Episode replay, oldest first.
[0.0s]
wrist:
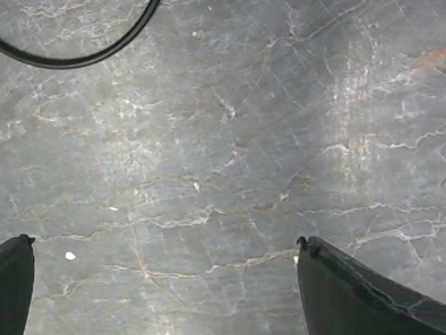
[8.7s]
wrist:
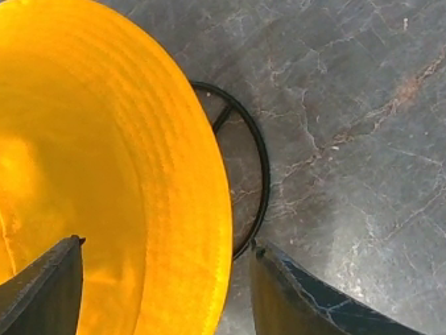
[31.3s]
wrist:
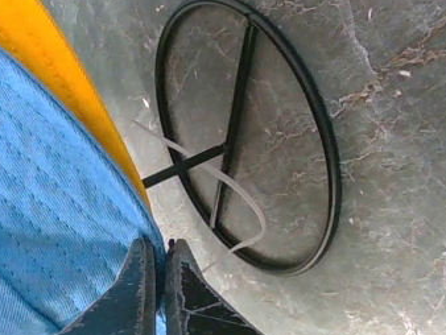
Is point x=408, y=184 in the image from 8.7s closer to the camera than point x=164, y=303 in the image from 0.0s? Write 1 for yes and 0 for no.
1
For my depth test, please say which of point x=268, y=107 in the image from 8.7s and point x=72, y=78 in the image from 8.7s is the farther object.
Point x=268, y=107 in the image from 8.7s
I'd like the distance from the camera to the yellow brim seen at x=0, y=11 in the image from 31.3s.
13.2 centimetres
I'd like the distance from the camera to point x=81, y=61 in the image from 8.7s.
24.8 centimetres
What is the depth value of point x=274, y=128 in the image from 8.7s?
34.8 centimetres
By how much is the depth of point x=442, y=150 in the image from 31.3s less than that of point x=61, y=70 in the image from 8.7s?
7.6 centimetres
